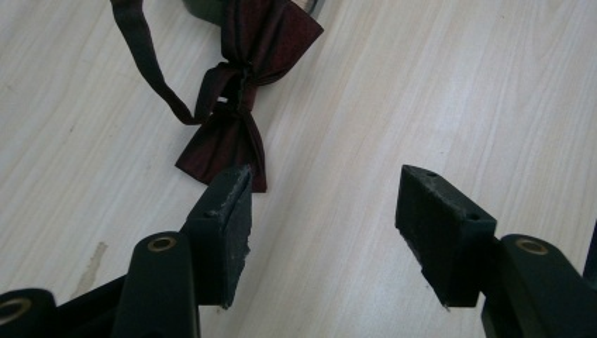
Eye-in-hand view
the spot at (x=400, y=240) z-depth (inches)	7.8
point-to-point distance the spot at (x=20, y=38)–the spot at (x=593, y=185) (inches)	15.9
sensor-to-spot at (x=120, y=58) distance (inches)	8.3
sensor-to-spot at (x=300, y=83) distance (inches)	8.3
the spot at (x=64, y=141) depth (inches)	7.9
spatial distance the spot at (x=400, y=240) to the spot at (x=300, y=83) (inches)	4.9
the spot at (x=354, y=23) depth (inches)	8.6
camera range to the spot at (x=20, y=38) (inches)	8.3
